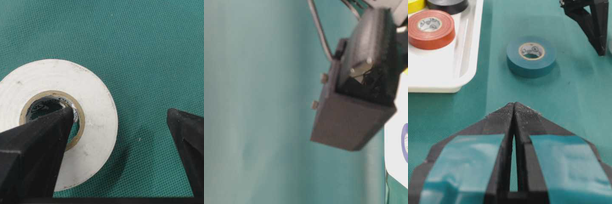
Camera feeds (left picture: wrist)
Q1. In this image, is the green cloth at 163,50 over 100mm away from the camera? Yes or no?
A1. yes

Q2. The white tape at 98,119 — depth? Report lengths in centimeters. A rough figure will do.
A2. 16cm, roughly.

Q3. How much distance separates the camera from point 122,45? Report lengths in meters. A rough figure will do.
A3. Its depth is about 0.19m.

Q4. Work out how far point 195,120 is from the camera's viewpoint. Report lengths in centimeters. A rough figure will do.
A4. Estimated at 12cm.

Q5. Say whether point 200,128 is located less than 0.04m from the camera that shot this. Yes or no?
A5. no

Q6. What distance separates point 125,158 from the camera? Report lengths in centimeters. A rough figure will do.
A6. Maybe 18cm.

